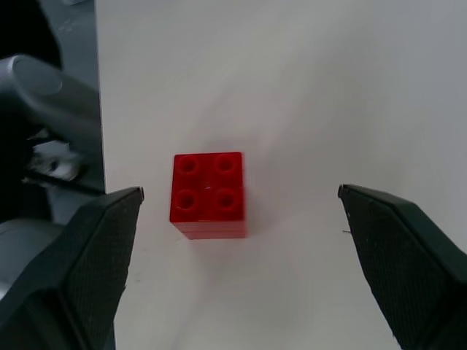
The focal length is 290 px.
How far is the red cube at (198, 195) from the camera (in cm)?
12.3
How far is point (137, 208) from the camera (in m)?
0.097
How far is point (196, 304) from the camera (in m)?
0.133
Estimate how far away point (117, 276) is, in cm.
7.7
